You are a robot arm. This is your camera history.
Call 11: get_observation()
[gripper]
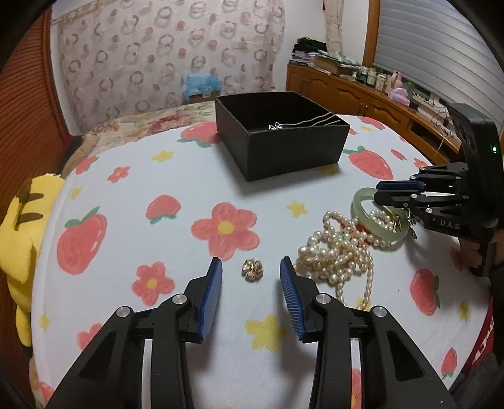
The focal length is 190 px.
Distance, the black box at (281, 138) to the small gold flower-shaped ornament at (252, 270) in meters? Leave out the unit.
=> 0.118
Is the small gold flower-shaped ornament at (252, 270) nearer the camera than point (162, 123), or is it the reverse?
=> small gold flower-shaped ornament at (252, 270)
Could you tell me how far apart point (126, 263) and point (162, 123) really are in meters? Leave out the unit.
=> 1.083
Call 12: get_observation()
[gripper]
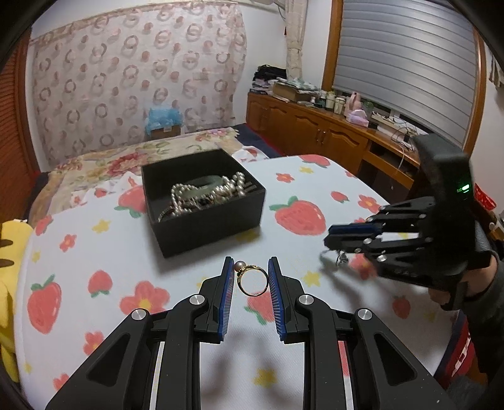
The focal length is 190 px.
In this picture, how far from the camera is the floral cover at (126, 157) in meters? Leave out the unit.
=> 0.958
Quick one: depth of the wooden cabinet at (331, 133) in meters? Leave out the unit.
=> 1.282
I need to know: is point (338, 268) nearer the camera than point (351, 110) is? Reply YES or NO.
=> YES
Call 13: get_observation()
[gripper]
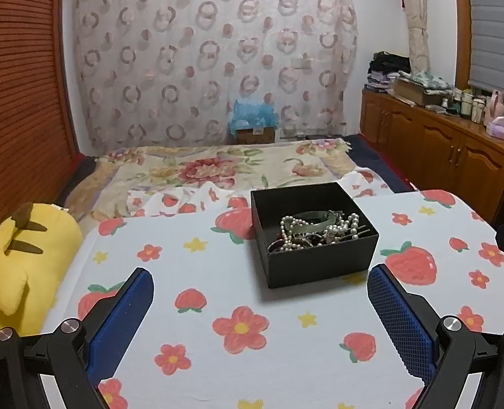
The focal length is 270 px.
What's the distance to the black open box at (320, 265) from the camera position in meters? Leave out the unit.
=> 0.281
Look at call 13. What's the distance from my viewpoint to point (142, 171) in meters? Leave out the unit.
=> 1.192
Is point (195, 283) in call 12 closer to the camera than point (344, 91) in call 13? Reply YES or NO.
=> YES
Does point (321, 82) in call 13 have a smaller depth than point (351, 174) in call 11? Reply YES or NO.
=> NO
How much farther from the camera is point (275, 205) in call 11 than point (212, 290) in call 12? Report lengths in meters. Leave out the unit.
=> 0.091
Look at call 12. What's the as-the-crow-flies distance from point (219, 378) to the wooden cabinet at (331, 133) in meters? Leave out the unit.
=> 1.519
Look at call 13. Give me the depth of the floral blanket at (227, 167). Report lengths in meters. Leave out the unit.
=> 1.237
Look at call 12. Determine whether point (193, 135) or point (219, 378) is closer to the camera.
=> point (219, 378)
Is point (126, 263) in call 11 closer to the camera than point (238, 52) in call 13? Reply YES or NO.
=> YES
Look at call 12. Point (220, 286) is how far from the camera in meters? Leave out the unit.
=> 0.090
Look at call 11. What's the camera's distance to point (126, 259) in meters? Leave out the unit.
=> 0.136
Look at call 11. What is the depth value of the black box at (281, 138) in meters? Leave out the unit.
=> 0.169
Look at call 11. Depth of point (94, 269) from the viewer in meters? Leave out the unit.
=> 0.125
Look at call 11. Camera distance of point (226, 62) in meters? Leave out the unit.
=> 1.514
